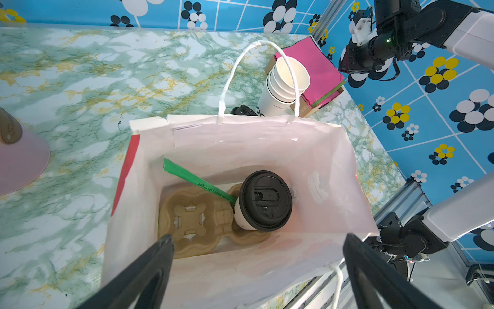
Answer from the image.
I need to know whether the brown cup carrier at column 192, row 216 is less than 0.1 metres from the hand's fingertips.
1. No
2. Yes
1. No
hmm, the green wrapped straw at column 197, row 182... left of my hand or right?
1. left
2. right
1. left
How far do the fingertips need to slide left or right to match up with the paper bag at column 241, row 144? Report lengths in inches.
0.7 inches left
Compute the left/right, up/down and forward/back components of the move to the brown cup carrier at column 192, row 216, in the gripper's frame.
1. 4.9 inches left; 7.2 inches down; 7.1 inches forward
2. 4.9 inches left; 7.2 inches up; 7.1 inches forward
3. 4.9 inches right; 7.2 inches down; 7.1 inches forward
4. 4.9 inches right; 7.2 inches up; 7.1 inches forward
1. 4.9 inches left; 7.2 inches down; 7.1 inches forward
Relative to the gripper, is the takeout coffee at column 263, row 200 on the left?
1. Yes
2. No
2. No
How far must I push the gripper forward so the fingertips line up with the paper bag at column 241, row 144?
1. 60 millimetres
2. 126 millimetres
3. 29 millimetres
2. 126 millimetres
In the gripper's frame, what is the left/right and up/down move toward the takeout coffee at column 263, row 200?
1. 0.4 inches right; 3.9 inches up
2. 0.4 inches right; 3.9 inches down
2. 0.4 inches right; 3.9 inches down
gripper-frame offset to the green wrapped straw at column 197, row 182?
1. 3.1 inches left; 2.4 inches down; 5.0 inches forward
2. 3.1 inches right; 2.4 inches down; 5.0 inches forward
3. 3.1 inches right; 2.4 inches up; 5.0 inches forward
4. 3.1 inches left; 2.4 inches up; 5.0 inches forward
1. 3.1 inches left; 2.4 inches down; 5.0 inches forward
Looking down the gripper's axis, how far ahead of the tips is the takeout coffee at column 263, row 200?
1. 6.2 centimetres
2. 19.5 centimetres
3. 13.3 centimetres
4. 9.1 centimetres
3. 13.3 centimetres
